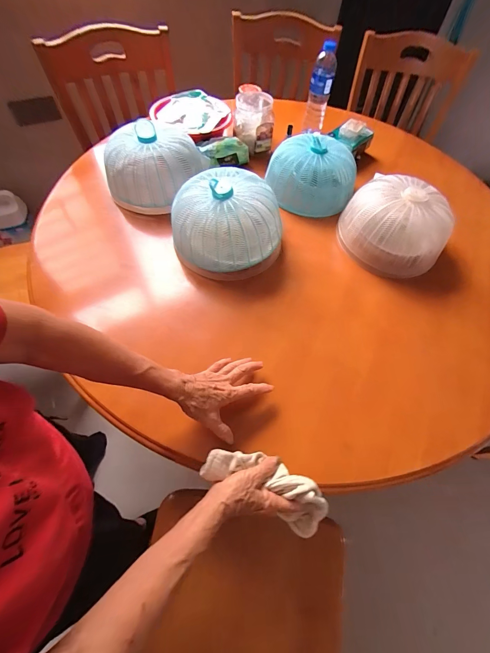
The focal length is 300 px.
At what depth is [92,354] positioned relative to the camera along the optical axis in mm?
362

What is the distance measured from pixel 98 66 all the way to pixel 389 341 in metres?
1.244

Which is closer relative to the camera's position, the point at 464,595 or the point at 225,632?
the point at 225,632

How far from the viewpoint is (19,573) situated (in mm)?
238

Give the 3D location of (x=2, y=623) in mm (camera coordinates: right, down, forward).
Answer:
(-159, 196, 211)

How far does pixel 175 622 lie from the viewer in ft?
2.220

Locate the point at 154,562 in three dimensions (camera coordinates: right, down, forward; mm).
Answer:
(-100, 262, 347)

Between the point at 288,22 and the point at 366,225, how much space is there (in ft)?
3.373

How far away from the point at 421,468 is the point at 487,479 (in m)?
1.319

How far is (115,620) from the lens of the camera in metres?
0.303

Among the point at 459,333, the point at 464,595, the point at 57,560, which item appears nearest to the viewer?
the point at 57,560

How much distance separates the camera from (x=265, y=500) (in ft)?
1.377

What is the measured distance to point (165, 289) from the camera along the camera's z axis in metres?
2.242

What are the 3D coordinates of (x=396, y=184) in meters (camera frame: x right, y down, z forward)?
(0.336, -0.313, 0.633)

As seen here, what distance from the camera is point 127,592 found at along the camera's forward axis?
322mm

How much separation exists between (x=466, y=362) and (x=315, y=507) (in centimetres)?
40.1

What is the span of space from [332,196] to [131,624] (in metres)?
0.840

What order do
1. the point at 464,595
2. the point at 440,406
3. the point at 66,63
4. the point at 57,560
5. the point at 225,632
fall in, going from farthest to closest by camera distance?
the point at 464,595
the point at 66,63
the point at 225,632
the point at 440,406
the point at 57,560

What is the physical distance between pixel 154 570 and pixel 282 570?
51.6 cm

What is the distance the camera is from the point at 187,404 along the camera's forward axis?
0.419 m

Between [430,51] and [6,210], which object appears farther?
[6,210]

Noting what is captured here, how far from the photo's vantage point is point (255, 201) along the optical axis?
1.932ft
